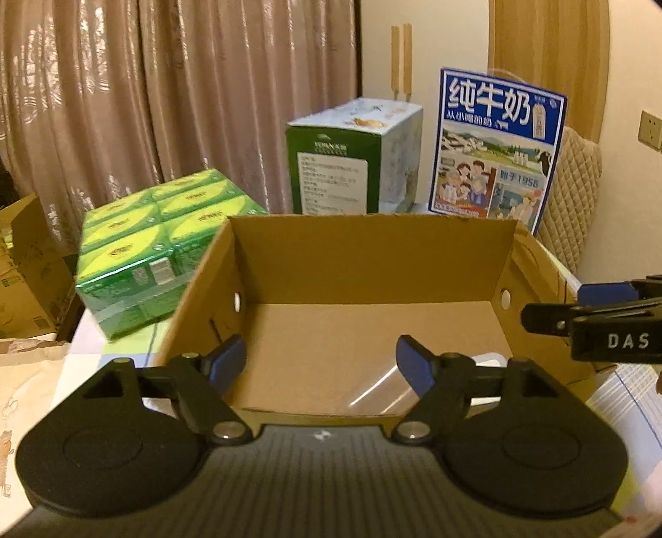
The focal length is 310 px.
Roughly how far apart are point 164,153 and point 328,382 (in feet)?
3.870

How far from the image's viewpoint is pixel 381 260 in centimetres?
35.0

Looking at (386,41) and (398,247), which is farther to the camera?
(386,41)

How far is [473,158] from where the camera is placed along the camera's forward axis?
49.2 cm

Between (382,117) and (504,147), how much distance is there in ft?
0.775

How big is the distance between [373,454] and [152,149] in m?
1.415

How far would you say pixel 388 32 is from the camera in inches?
31.44

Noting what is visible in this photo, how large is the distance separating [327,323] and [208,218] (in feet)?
0.669

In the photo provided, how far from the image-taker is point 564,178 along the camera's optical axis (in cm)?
59.2

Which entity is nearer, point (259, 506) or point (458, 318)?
point (259, 506)

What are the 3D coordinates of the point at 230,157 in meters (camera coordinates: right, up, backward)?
(-0.434, 0.484, -1.259)

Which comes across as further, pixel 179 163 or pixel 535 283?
pixel 179 163

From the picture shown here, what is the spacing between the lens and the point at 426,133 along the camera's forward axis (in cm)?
56.5

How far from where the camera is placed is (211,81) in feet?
3.472

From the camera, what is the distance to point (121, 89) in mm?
931

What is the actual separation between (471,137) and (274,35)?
96.7 centimetres

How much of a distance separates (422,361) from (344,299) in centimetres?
27.6

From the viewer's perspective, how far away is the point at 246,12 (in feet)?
2.896

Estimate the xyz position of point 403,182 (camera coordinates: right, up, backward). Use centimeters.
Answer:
(11.3, 13.4, -46.8)

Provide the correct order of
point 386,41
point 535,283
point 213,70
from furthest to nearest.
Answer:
point 213,70
point 386,41
point 535,283

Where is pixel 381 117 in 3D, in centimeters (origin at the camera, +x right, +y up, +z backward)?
(7.0, 20.7, -39.1)

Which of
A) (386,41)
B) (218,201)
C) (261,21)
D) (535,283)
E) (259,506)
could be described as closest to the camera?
(259,506)

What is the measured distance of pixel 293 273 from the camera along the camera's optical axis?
1.197ft
